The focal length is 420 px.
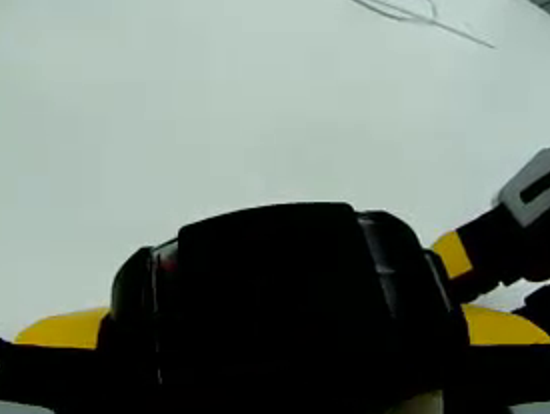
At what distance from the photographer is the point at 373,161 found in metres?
0.246

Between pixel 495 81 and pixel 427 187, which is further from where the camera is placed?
pixel 495 81

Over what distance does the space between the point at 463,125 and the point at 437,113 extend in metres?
0.026

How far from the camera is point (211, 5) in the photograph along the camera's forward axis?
11.60 inches

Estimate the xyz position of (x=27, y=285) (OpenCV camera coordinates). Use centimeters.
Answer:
(-8.8, 3.2, 13.3)

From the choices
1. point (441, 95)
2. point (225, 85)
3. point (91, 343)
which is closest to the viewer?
point (91, 343)

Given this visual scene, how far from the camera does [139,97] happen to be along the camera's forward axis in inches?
8.21

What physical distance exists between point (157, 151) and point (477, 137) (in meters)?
0.252

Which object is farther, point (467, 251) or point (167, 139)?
point (167, 139)

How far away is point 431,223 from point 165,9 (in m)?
0.227

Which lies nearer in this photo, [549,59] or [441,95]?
[441,95]

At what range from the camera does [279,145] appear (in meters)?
0.225

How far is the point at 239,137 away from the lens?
21.9 cm

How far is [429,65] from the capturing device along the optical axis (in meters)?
0.368

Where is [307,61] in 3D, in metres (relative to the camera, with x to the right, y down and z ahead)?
(0.023, -0.104, 0.291)

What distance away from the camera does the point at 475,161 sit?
0.289 metres

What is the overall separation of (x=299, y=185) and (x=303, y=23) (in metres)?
0.183

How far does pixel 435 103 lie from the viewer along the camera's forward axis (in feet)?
1.056

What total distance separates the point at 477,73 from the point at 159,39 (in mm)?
338

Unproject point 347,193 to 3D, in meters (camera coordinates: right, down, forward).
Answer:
(0.038, -0.007, 0.221)

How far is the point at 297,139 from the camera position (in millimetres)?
234

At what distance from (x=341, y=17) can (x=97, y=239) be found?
31.1 centimetres

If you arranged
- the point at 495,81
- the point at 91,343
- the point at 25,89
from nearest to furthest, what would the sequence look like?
1. the point at 91,343
2. the point at 25,89
3. the point at 495,81
